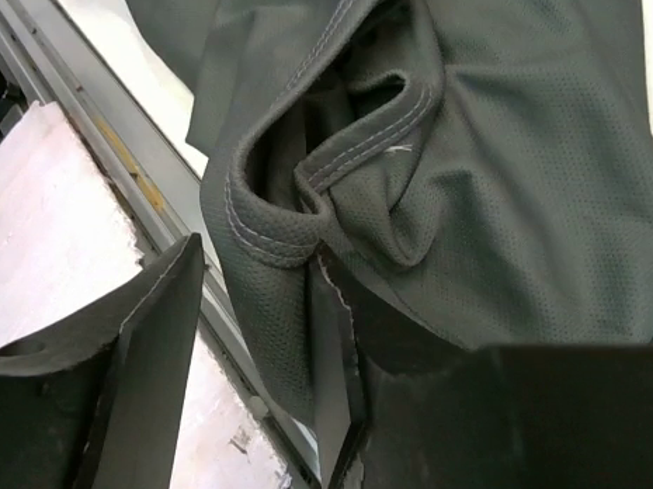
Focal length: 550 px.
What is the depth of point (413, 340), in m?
0.080
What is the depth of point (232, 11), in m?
0.217
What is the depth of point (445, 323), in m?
0.165
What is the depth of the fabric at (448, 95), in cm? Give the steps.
Actual size ≈ 16.1 cm
Edges: (190, 135), (644, 65)
Size in pixels = √((644 - 190)² + (135 - 65)²) = 459 px
Distance = focal length × actual size / size in pixels = 550 × 16.1 / 459 = 19.3 cm
